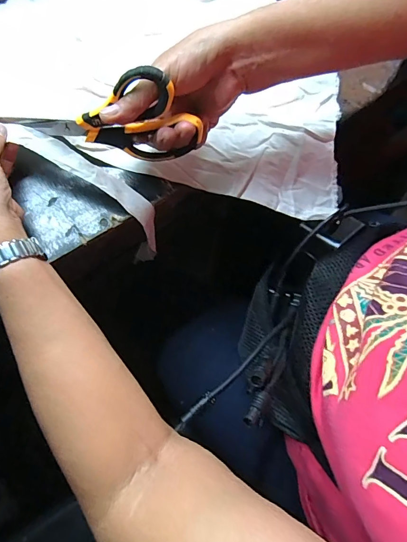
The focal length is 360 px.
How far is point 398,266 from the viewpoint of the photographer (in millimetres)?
307

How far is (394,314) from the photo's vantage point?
0.283 metres

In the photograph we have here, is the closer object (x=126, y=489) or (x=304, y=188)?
(x=126, y=489)

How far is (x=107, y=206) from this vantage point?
1.124 feet

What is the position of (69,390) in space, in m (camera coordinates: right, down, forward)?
(-0.092, 0.076, 0.236)

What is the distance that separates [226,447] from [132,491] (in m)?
0.211

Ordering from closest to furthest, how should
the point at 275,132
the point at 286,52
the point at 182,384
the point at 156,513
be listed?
the point at 156,513 < the point at 286,52 < the point at 275,132 < the point at 182,384

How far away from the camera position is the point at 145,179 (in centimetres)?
35.8

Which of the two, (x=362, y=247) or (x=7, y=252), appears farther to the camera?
(x=362, y=247)

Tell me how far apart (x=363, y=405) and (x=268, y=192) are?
200 millimetres

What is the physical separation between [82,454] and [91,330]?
0.266 feet

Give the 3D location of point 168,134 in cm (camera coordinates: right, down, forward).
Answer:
(-3.2, -11.5, 28.6)

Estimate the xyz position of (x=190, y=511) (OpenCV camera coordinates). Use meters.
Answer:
(-0.013, 0.122, 0.213)

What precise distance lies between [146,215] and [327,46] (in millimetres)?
202

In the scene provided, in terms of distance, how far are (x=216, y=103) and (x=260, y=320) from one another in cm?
22.8

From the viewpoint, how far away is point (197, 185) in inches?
14.27

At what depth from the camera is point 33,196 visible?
326 millimetres

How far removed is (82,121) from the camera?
0.289m

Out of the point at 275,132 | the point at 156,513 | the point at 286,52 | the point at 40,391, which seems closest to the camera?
the point at 156,513

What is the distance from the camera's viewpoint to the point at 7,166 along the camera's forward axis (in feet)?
1.030

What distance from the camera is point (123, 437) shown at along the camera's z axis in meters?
0.240

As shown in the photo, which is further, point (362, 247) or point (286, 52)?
point (362, 247)

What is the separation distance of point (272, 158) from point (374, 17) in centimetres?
13.6
